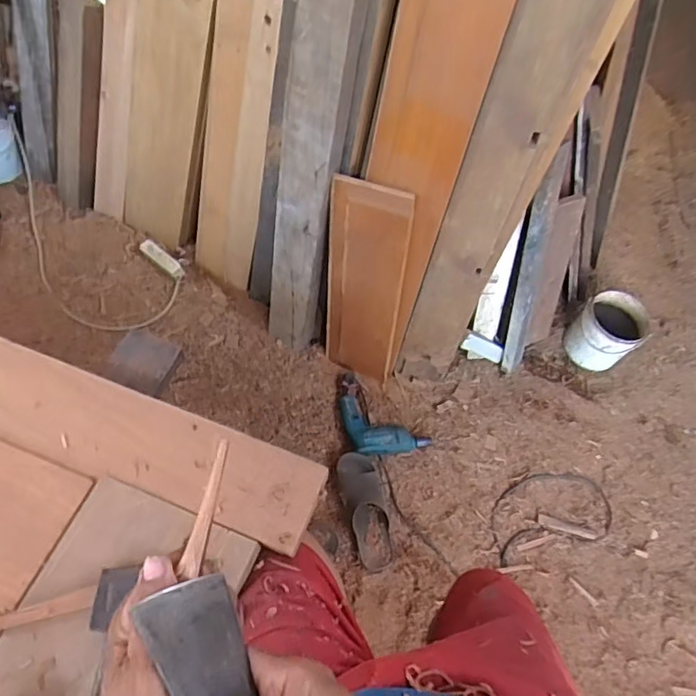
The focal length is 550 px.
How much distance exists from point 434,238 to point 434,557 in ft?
2.482

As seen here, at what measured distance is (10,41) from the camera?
1695mm

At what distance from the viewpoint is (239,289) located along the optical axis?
168.0 cm

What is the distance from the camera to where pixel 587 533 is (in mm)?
1413

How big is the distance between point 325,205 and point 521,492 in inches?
35.16

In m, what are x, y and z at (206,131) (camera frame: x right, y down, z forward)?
(-0.371, -0.570, 1.446)

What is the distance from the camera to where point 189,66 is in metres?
1.354

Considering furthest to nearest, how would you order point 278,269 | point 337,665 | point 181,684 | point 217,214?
point 217,214 → point 278,269 → point 337,665 → point 181,684

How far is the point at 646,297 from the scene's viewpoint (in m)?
1.842

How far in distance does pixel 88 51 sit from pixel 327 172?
85.4cm

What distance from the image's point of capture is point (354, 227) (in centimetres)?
119.9

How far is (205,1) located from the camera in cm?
124.4

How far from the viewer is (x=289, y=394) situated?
1.497m

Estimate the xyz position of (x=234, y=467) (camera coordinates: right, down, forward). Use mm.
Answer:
(-136, 144, 659)

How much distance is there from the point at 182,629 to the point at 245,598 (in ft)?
1.076

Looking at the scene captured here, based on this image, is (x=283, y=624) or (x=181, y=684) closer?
(x=181, y=684)

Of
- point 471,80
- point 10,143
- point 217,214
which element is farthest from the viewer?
point 10,143

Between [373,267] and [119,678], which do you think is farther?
[373,267]

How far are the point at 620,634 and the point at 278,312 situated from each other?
3.768 ft

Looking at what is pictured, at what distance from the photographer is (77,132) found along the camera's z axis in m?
1.617

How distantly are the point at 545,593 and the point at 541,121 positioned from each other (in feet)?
3.468

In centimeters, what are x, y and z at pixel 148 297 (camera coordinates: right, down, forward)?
(-58.9, -14.8, 162.2)

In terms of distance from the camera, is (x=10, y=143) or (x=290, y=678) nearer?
(x=290, y=678)
